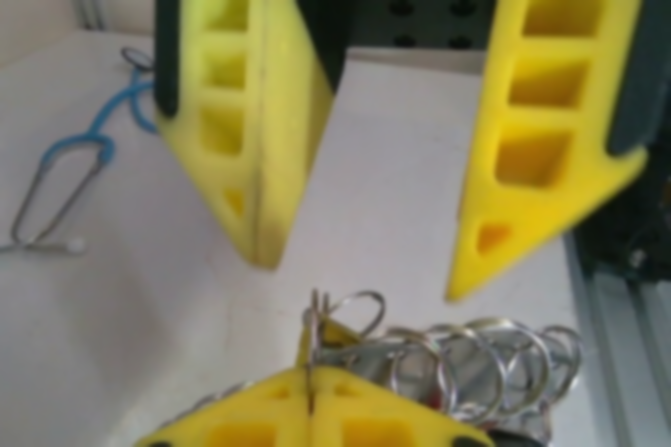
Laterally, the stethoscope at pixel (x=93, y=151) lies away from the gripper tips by 0.220 m to the left.
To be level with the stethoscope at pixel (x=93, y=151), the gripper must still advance 0.373 m.
